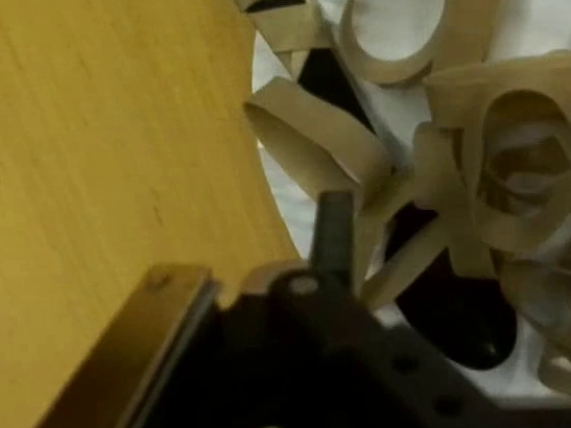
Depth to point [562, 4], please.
19.4cm
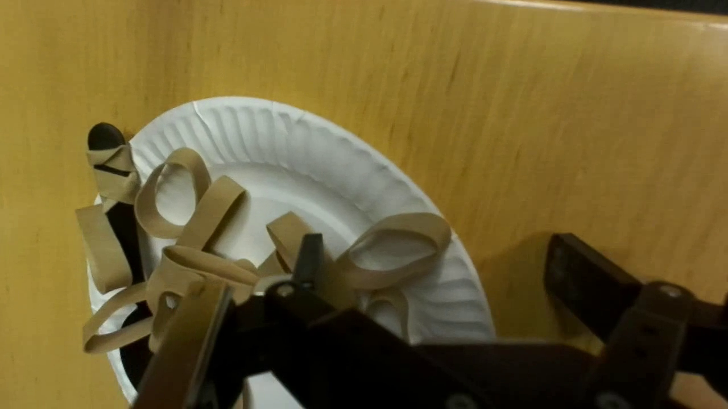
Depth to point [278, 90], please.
18.2cm
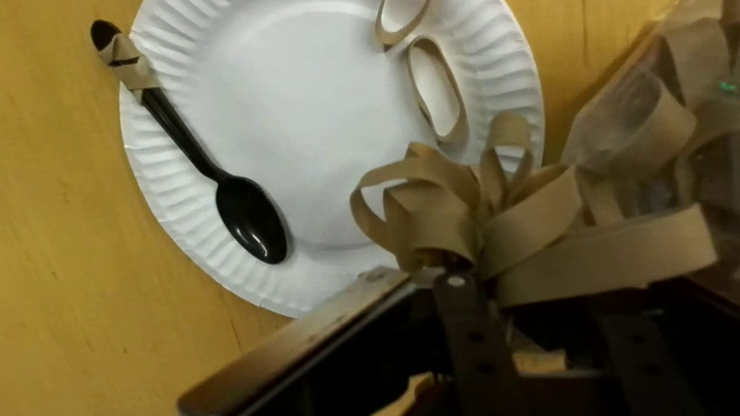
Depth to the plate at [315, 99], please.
26.7cm
